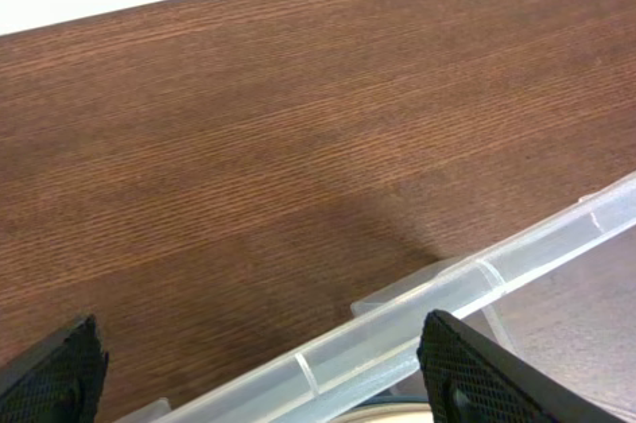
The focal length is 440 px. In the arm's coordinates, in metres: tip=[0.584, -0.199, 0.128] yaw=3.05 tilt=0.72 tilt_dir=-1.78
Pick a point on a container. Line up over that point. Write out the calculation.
Container: at (576, 293)
Where the gripper would land: (236, 314)
Offset right in the image ≈ 0.193 m
Offset up in the image ≈ 0.012 m
Image right, in the arm's axes = (cos(yaw), sin(yaw)) = (cos(3.05), sin(3.05)) = (-0.996, 0.091)
Image up, in the arm's axes = (-sin(yaw), cos(yaw)) = (-0.091, -0.996)
Move = offset right × image right + offset up × image up = 0.193 × (-0.996, 0.091) + 0.012 × (-0.091, -0.996) = (-0.193, 0.006) m
Goal = tip + move = (0.584, -0.199) + (-0.193, 0.006) = (0.391, -0.193) m
Distance to move = √((-0.193)² + 0.006²) = 0.193 m
Lined up to begin with (within 0.02 m)? 0.193 ≥ 0.02, so no
